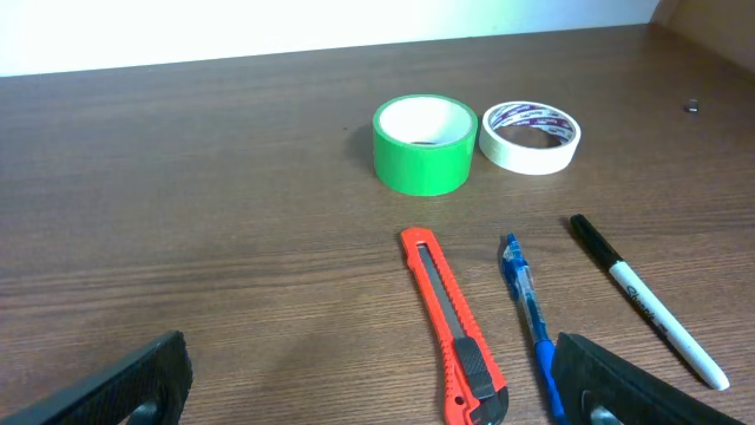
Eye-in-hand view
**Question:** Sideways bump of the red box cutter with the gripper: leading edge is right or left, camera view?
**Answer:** right

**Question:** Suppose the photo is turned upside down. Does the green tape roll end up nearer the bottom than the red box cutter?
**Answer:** yes

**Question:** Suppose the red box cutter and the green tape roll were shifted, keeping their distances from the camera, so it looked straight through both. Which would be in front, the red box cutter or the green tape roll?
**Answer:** the red box cutter

